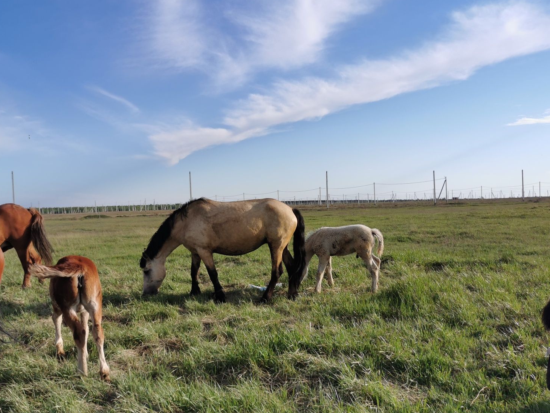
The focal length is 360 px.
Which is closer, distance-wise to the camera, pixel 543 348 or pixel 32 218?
pixel 543 348

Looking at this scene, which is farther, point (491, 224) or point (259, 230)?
point (491, 224)

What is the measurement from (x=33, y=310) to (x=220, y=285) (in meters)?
3.45

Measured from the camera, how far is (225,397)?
2.98 metres

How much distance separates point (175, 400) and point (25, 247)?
318 inches

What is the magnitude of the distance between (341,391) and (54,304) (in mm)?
3491

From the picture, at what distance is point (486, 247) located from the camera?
12.7 metres

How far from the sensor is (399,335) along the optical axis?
14.2 feet

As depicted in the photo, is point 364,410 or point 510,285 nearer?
point 364,410

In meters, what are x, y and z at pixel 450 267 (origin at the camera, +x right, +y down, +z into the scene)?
(4.09, 1.45, 8.62)

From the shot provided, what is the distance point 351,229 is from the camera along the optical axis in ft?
24.5

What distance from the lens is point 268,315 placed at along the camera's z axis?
5.48 metres

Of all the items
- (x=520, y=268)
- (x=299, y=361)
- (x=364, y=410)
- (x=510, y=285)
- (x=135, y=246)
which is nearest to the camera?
(x=364, y=410)

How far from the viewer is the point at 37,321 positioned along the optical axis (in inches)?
214

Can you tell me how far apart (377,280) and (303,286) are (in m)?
1.53

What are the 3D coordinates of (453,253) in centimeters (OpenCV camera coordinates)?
(536, 145, 1114)

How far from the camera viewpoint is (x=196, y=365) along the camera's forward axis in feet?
12.2

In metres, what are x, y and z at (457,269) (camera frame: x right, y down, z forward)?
(4.09, 1.43, 8.31)

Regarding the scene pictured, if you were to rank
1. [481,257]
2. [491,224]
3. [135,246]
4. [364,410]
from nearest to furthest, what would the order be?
1. [364,410]
2. [481,257]
3. [135,246]
4. [491,224]

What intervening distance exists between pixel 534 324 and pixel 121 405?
4898mm

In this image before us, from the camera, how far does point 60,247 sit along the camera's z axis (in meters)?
16.0

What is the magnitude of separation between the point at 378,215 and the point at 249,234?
95.5 ft

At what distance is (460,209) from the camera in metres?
40.9
